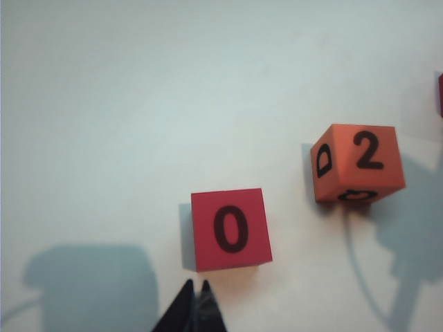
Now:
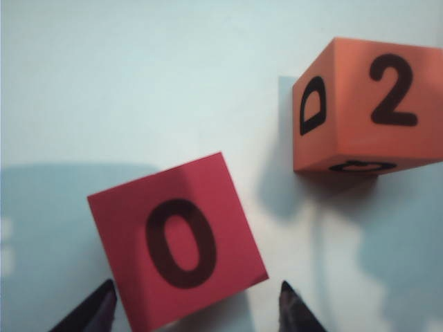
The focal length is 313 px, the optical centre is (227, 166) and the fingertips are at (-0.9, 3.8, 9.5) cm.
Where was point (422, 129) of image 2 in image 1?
[387, 170]
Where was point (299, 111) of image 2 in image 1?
[316, 163]
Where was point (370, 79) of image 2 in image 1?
[354, 144]
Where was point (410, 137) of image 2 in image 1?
[380, 175]
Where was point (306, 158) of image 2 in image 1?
[322, 191]
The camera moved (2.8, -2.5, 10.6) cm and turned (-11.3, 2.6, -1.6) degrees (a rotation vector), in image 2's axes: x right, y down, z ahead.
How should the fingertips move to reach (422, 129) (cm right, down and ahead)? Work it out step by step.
Same point in image 1: (387, 170)
Lens distortion: small
Without the rotation = (387, 170) rotated by (11.3, -2.6, 1.6) degrees = (372, 112)
Disparity in x = 372 - 422 = -50 px
Pixels from centre = 372 - 227 = 145 px
Depth = (focal length * move right - pixels from centre * move ahead) / disparity = (313 * 2.8 - 145 * 10.6) / (-50) = (876.4 - 1537) / (-50) = -660.6 / (-50) = 13.2 cm
Right of the camera = (x - centre x) * depth / focal length = (422 - 227) * 13.2 / 313 = 8.2 cm
Down from the camera = (y - centre y) * depth / focal length = (129 - 166) * 13.2 / 313 = -1.6 cm
Offset = (right, down, depth) - fingertips = (8.2, -1.6, 13.2) - (-0.9, 3.8, 9.5) = (9.1, -5.4, 3.7) cm
Between the fingers? no
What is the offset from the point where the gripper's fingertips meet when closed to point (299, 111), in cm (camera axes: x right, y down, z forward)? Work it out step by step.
Same point in image 1: (316, 163)
Lens distortion: small
Without the rotation = (316, 163) rotated by (11.3, -2.6, 1.6) degrees = (303, 103)
Disparity in y = 103 - 111 = -8 px, too small to triangulate
Estimated depth ≈ 16.9 cm
Right of the camera = (x - centre x) * depth / focal length = (299 - 227) * 16.9 / 313 = 3.9 cm
Down from the camera = (y - centre y) * depth / focal length = (111 - 166) * 16.9 / 313 = -3.0 cm
Offset = (right, down, depth) - fingertips = (3.9, -3.0, 16.9) - (-0.9, 3.8, 9.5) = (4.8, -6.8, 7.4) cm
Between the fingers? no
